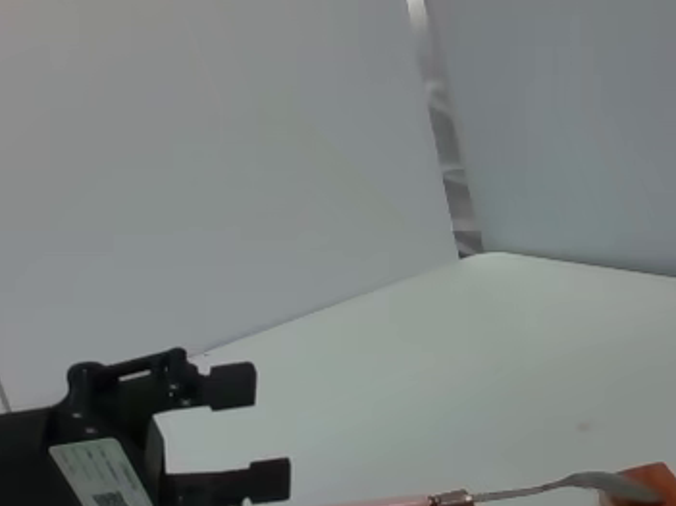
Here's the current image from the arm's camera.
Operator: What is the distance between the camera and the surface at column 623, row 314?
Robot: ~0.771 m
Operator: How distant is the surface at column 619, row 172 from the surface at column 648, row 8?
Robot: ~0.126 m
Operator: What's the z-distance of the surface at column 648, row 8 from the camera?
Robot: ~0.781 m
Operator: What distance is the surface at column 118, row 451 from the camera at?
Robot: ~0.448 m
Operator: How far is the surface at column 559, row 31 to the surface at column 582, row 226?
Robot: ~0.150 m
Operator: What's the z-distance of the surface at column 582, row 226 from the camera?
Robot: ~0.915 m
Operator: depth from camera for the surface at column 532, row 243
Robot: ~0.983 m
